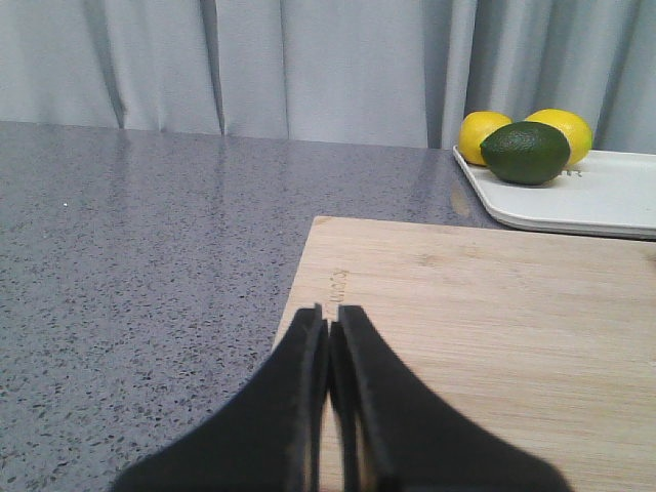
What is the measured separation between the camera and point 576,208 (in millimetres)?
465

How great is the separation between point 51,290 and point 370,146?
1.512 ft

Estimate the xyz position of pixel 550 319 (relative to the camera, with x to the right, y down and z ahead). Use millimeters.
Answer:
(117, 51, 268)

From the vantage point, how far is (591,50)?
0.629m

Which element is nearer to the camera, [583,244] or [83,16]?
[583,244]

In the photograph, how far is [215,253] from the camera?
0.351 m

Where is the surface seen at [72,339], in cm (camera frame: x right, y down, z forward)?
(-12.8, 5.8, 25.4)

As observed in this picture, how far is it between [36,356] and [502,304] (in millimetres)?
239

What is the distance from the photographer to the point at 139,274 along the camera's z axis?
0.320 metres

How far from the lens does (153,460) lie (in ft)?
0.199

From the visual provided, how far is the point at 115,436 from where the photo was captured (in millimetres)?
198

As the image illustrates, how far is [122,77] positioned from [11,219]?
12.47 inches

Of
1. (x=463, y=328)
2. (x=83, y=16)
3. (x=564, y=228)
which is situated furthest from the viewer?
(x=83, y=16)

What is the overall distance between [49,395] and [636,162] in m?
0.666

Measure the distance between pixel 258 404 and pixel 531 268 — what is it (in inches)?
11.19

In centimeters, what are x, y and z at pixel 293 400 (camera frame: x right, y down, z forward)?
(-0.5, 2.7, 7.7)

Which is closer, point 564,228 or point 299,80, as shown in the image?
point 564,228

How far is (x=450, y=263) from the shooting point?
0.322m

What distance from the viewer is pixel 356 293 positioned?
281 mm

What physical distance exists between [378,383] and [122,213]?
0.375m

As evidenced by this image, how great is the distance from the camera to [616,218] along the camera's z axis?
0.443m

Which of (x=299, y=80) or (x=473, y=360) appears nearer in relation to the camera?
(x=473, y=360)

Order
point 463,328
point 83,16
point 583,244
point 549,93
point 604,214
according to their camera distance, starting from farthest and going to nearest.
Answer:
point 549,93 → point 83,16 → point 604,214 → point 583,244 → point 463,328
